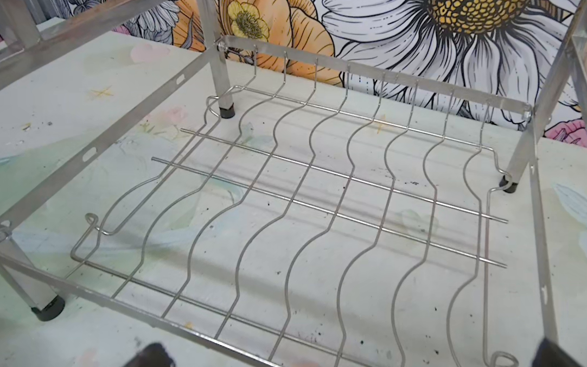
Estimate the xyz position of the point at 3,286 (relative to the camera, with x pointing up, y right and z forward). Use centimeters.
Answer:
(-6.7, -20.6, 30.6)

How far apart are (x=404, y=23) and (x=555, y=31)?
0.159 meters

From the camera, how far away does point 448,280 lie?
27.9 cm

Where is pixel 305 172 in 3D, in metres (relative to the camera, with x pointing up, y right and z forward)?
(0.010, 0.014, 0.364)

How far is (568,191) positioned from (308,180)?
0.261 metres

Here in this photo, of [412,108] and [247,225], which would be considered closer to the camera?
[247,225]

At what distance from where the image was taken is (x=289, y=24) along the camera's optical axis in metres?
0.464

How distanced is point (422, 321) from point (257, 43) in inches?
11.05

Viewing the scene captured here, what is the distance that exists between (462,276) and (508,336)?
1.94 inches

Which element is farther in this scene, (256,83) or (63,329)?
(256,83)

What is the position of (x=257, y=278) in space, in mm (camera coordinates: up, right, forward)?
(-67, -25, 293)

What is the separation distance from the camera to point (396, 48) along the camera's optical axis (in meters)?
0.419

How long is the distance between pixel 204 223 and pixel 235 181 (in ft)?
0.161

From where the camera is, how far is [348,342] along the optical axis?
25.7 centimetres

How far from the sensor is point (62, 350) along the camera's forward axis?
27.0 centimetres

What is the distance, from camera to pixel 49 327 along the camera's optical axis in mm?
282

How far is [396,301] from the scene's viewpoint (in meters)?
0.272

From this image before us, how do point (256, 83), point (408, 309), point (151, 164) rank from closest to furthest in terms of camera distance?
point (408, 309) → point (151, 164) → point (256, 83)

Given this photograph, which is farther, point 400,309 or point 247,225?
point 247,225

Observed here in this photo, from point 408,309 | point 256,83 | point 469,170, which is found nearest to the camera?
point 408,309

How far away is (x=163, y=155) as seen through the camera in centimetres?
38.9

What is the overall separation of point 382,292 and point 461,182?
14.4cm

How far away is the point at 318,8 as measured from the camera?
1.420ft
